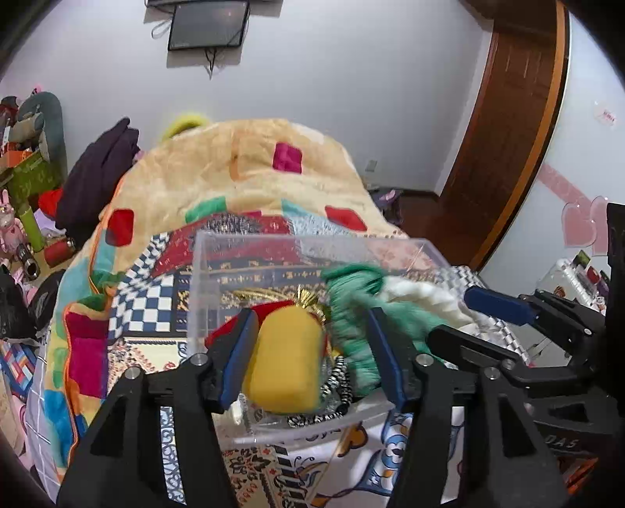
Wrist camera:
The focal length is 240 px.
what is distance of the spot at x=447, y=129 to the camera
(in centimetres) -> Roughly 168.9 centimetres
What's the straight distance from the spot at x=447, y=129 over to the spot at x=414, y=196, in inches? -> Roughly 28.8 inches
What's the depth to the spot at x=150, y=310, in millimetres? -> Roughly 194 millimetres
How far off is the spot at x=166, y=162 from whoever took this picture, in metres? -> Roughly 0.521 metres
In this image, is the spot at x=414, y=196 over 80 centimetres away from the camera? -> Yep
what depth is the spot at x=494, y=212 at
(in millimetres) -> Roughly 1497 millimetres
